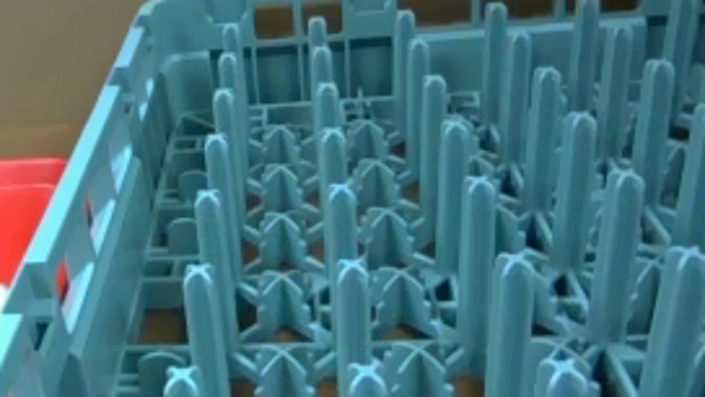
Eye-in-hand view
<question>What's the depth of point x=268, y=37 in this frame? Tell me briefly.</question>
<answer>It's about 56.8 cm away.</answer>
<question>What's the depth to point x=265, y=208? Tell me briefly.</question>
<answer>Around 47.2 cm.</answer>
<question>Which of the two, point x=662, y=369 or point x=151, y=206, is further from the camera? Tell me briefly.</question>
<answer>Point x=151, y=206 lies farther out.</answer>
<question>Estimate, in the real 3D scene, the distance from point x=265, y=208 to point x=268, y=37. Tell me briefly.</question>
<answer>I'd say 15.0 cm.</answer>
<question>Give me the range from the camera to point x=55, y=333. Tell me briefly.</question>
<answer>I'd estimate 28.5 cm.</answer>
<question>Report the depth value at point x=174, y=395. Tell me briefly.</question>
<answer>I'd estimate 23.8 cm.</answer>
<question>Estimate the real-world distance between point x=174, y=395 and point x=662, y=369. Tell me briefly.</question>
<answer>That's roughly 17.3 cm.</answer>
